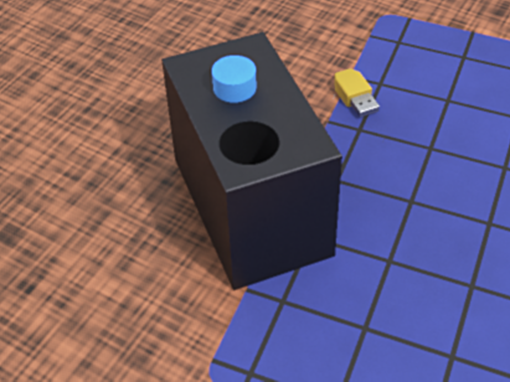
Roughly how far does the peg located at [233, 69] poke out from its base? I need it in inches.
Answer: 0.4 inches
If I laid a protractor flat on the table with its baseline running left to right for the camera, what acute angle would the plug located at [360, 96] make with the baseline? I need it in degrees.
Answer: 68 deg
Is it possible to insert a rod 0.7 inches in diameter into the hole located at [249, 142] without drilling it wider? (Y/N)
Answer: Y
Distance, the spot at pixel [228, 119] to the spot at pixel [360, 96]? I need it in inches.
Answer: 4.9 inches
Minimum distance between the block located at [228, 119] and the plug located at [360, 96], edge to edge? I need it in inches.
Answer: 1.9 inches
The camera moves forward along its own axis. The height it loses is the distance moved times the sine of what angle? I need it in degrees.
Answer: 50 deg
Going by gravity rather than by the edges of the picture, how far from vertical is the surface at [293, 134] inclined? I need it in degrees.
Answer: 90 deg
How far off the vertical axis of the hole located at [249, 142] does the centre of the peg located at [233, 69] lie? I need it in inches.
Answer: 1.4 inches
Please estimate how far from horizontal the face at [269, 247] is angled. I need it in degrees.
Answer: 90 deg
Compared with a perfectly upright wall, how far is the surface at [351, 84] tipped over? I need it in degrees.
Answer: 89 deg
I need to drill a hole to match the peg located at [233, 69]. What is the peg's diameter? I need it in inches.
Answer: 0.8 inches
